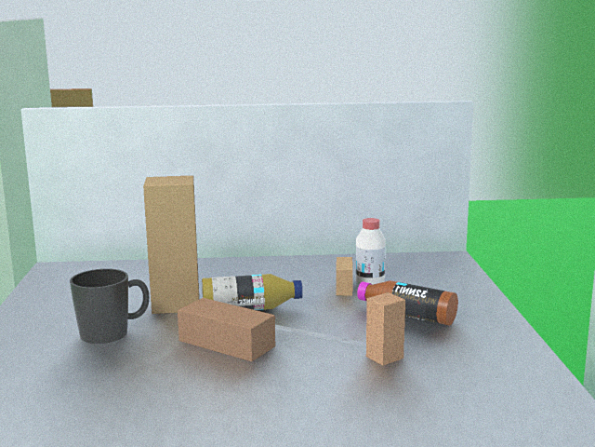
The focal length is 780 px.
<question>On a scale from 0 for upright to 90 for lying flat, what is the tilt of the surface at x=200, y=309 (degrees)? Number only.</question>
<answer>90</answer>
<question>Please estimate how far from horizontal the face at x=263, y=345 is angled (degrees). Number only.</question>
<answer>90</answer>
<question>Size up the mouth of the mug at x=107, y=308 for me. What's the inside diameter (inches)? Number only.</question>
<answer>3.1</answer>
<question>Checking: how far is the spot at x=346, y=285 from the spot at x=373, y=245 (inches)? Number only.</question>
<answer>3.4</answer>
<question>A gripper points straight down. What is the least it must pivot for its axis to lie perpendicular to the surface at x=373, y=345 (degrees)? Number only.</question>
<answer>90</answer>
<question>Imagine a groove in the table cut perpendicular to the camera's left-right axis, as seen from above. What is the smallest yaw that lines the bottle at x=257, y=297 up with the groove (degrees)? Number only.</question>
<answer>81</answer>
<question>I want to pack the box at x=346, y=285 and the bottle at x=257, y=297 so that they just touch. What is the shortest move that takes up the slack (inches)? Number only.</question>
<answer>2.6</answer>
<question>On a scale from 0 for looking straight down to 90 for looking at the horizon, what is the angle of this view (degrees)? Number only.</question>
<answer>74</answer>
